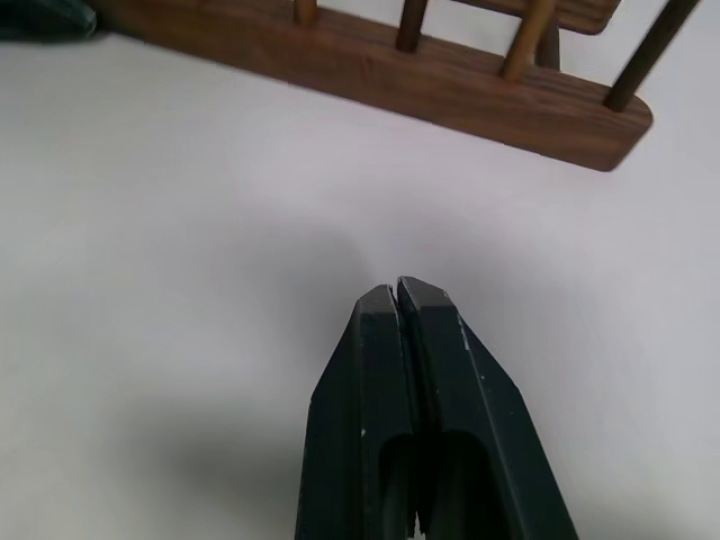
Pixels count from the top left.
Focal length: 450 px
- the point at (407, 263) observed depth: 14 cm
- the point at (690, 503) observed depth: 11 cm
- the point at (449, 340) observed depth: 7 cm
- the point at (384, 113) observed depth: 18 cm
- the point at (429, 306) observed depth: 7 cm
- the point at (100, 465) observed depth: 10 cm
